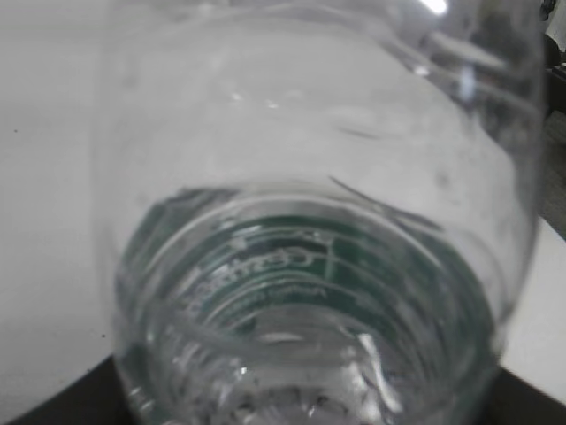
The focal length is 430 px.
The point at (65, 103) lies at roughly 10.3 inches from the camera.
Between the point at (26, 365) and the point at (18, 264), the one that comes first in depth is the point at (26, 365).
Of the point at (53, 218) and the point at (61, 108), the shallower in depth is the point at (53, 218).
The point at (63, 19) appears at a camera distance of 13.4 inches.
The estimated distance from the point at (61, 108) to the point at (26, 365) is 6.3 inches.
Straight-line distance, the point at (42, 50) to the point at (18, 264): 7.4 inches.
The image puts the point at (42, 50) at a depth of 11.8 inches.
